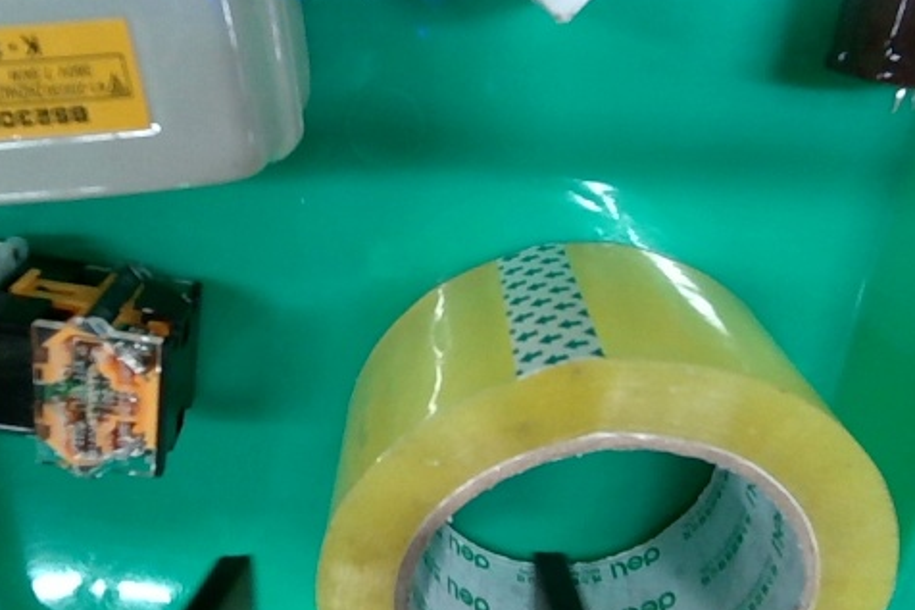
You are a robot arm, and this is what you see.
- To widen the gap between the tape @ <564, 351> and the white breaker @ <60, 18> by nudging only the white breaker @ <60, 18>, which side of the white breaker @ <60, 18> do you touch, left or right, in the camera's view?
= right
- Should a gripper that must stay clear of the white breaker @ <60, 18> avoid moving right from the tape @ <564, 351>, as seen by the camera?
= no
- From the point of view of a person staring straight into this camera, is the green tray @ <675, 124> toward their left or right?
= left
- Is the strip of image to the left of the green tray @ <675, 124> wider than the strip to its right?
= yes
